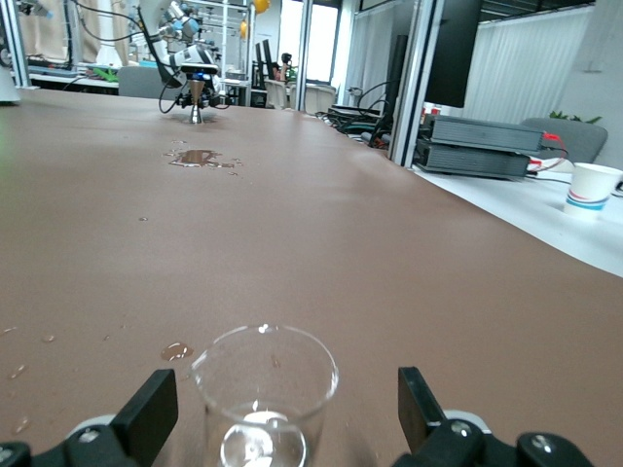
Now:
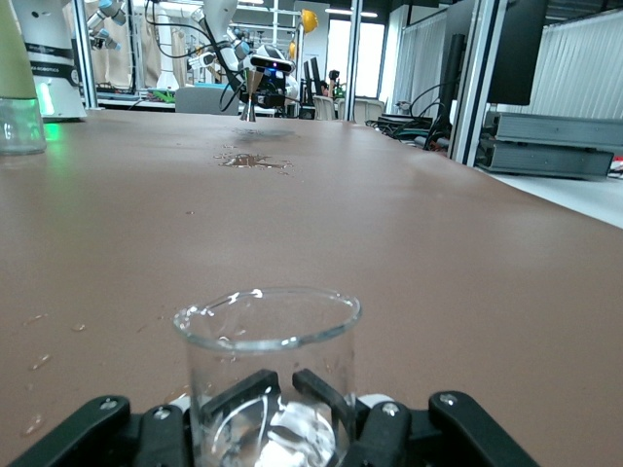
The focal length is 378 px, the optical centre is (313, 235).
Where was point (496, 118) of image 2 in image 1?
[432, 121]
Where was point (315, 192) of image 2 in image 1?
[263, 195]
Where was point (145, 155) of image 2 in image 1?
[91, 150]
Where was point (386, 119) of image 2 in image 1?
[336, 111]
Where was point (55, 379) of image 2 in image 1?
[34, 386]
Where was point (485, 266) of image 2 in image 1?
[405, 269]
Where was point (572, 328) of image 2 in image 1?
[463, 323]
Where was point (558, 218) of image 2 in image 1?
[474, 221]
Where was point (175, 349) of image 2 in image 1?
[138, 354]
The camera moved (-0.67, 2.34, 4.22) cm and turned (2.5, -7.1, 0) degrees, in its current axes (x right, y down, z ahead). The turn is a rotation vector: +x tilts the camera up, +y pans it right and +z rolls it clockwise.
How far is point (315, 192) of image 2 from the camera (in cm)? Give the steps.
Match in image 1: (263, 195)
Lens distortion: small
With the camera's turn undone = (263, 195) rotated by (-2.5, 7.1, 0) degrees = (310, 212)
Disparity in y = 212 - 192 = 20 px
Pixels from centre = 212 - 235 = -23 px
Depth = (focal length · move down - pixels from centre · move ahead) / disparity = (378 · 2.34 - (-23) · 4.22) / 20 = (884.52 - (-97.06)) / 20 = 981.58 / 20 = 49.1 cm
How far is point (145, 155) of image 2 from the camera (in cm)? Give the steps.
Match in image 1: (91, 150)
Lens distortion: small
With the camera's turn undone = (91, 150) rotated by (-2.5, 7.1, 0) degrees = (152, 172)
Disparity in y = 172 - 155 = 17 px
Pixels from centre = 172 - 235 = -63 px
Depth = (focal length · move down - pixels from centre · move ahead) / disparity = (378 · 2.34 - (-63) · 4.22) / 17 = (884.52 - (-265.86)) / 17 = 1150.38 / 17 = 67.7 cm
